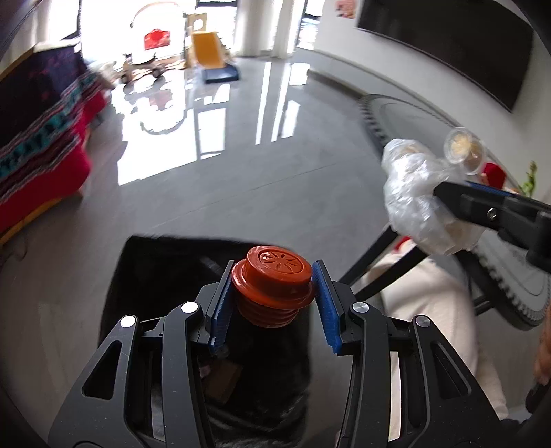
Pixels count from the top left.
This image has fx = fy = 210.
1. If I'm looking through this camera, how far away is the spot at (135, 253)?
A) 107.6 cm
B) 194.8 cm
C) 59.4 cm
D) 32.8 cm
D
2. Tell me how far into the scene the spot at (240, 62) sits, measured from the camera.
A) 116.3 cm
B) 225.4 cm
B
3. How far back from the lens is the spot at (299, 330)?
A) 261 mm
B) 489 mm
A
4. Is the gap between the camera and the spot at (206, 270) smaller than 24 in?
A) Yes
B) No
A
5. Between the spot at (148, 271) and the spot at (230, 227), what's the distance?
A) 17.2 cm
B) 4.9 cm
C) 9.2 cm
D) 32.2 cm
D
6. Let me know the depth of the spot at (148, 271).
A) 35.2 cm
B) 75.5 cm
A
